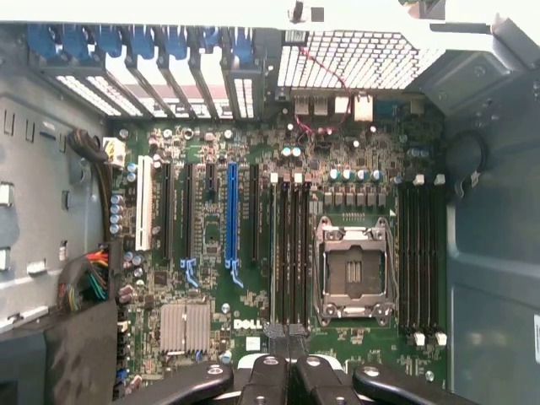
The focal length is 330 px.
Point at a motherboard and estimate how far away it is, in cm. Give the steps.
Position in the image: (254, 228)
Edge pixels: (124, 248), (445, 244)
Apparent span = √((445 - 124)² + (248 - 244)²) = 321 px
Real span ≈ 30.8 cm
Distance = focal length × real span / apparent span = 330 × 30.8 / 321 = 31.7 cm
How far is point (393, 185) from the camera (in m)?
0.324
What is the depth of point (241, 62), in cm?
21.3
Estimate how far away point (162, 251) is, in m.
0.305
